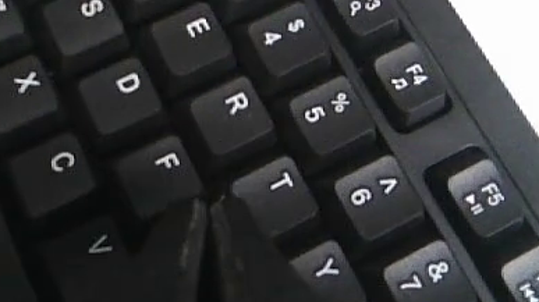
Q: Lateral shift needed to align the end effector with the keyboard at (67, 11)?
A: 2.9 cm to the left.
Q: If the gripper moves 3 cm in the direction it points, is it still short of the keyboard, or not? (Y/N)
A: Y.
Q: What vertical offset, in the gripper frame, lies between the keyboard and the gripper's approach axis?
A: 3.8 cm up.
